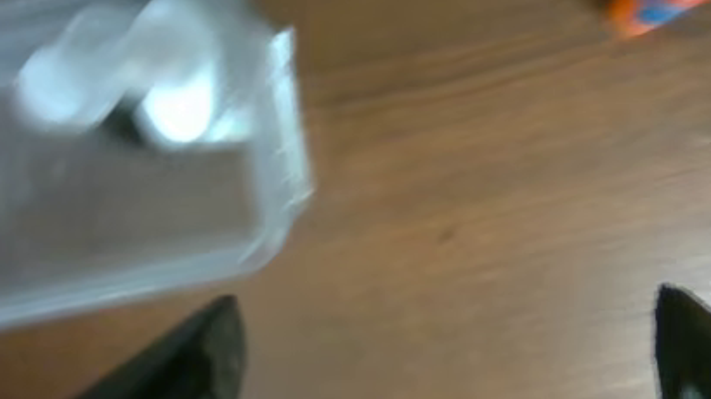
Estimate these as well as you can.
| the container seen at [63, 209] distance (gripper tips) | 32.1 centimetres |
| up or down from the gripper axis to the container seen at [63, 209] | down |
